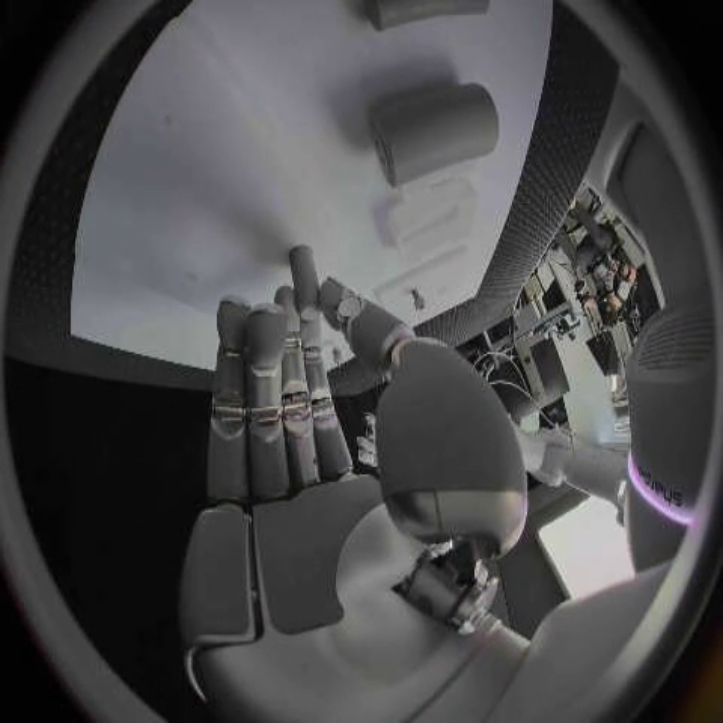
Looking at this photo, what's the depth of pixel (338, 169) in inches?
3.7
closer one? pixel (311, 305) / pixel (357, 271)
pixel (311, 305)
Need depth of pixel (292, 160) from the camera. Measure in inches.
3.2
